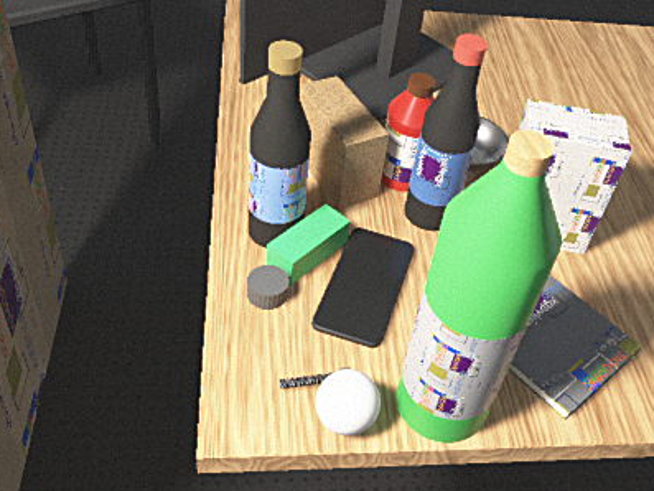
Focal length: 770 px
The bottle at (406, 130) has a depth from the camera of 853 millimeters.
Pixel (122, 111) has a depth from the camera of 2075 millimeters.
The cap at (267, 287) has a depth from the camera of 769 millimeters.
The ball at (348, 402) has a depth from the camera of 651 millimeters.
